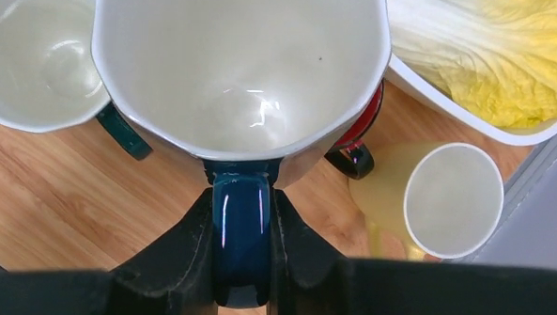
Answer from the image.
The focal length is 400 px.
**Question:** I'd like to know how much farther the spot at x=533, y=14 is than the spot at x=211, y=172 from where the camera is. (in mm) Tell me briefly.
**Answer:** by 192mm

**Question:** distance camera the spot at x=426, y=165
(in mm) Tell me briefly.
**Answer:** Somewhere near 344mm.

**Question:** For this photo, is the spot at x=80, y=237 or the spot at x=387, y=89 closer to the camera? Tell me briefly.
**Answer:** Should be the spot at x=80, y=237.

